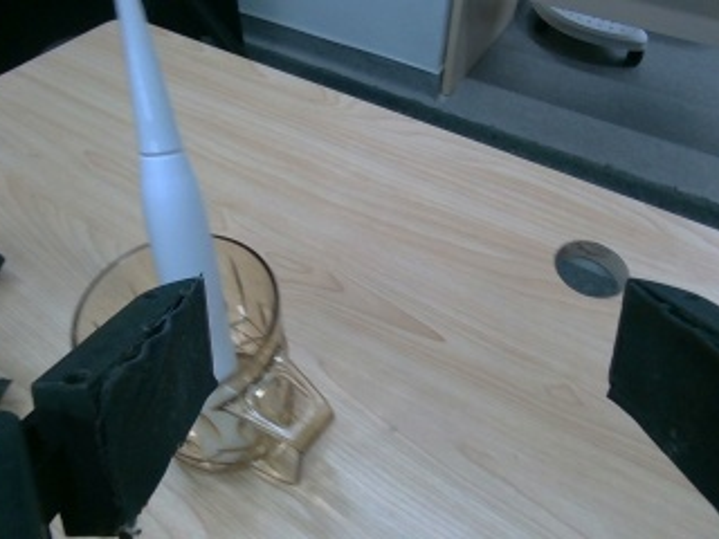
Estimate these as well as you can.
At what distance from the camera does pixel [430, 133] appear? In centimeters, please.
41.5

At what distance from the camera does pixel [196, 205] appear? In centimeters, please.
18.6

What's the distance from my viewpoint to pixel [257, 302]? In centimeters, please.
22.8

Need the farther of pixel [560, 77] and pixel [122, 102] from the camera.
pixel [560, 77]

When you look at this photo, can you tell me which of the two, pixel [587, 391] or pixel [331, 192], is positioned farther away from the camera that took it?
pixel [331, 192]

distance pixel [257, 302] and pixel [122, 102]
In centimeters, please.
31.7

